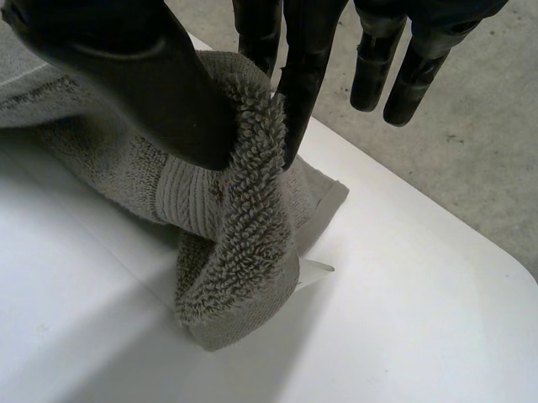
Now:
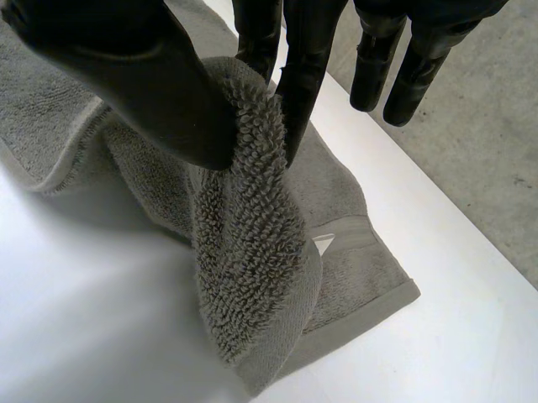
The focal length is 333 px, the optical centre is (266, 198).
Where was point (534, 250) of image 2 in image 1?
[480, 203]
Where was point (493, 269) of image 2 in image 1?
[450, 229]
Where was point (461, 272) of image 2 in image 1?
[423, 238]
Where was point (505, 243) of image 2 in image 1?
[453, 203]
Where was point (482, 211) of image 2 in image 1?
[425, 176]
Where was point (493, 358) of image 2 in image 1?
[480, 321]
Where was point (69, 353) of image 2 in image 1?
out of view
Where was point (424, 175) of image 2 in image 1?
[361, 152]
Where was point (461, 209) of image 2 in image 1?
[404, 179]
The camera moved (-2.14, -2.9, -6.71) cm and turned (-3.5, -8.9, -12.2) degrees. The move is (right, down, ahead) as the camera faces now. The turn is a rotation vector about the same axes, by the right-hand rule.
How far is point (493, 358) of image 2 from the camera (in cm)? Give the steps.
In image 1: (480, 321)
Lens distortion: small
With the camera's turn undone = (480, 321) rotated by (3.5, 8.9, 12.2) degrees = (521, 363)
Shift in x = 521 − 493 = 28 px
Pixels from centre = 521 − 266 = 255 px
Depth = (focal length × move right − pixels from centre × move ahead) / shift = (333 × (-2.14) − 255 × (-6.71)) / 28 = (-712.62 − (-1711.05)) / 28 = 998.43 / 28 = 35.7 cm
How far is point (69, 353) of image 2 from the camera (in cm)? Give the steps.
In image 1: out of view, so can't triangulate
Depth by eye ≈ 16.7 cm
